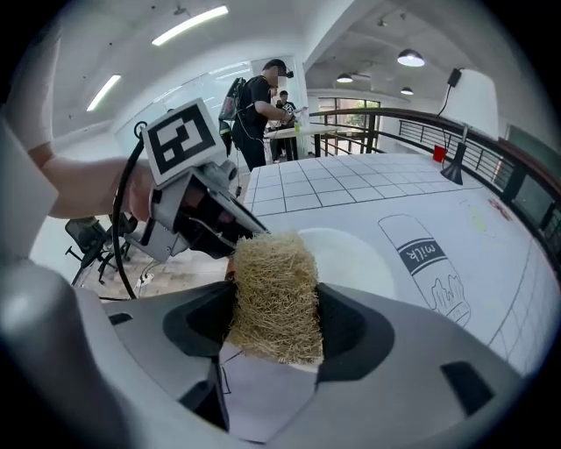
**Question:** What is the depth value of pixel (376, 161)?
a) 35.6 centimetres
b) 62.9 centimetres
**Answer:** a)

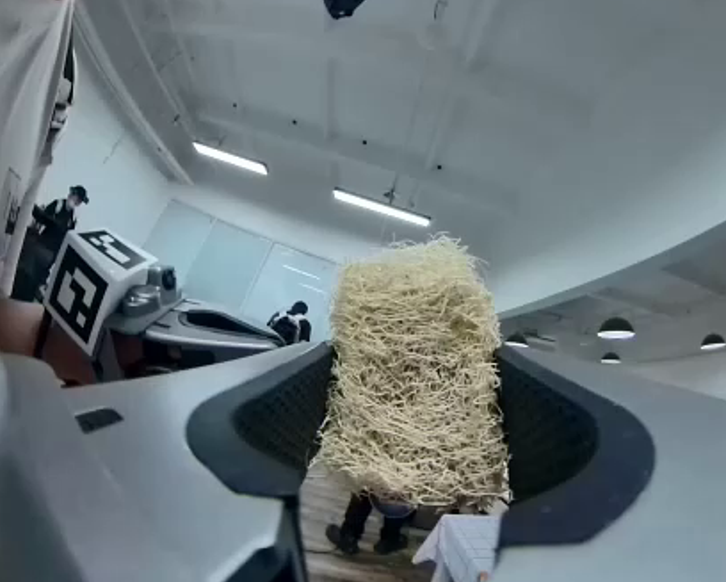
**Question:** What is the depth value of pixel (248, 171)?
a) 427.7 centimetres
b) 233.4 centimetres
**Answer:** a)

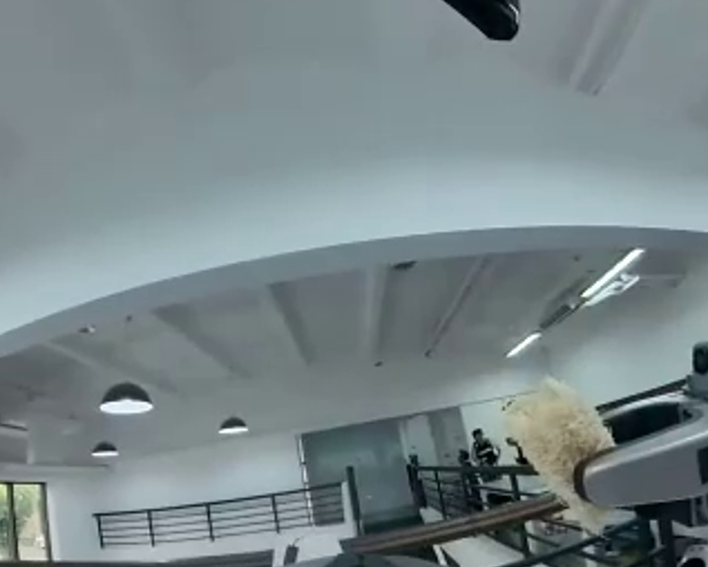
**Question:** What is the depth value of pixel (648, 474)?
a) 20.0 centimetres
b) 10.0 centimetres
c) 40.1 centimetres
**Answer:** b)

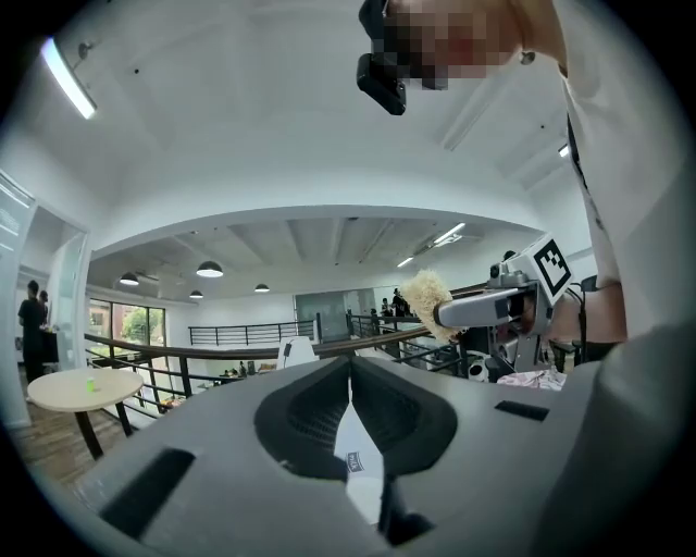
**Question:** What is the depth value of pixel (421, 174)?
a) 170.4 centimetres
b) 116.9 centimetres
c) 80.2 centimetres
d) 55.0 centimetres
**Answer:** a)

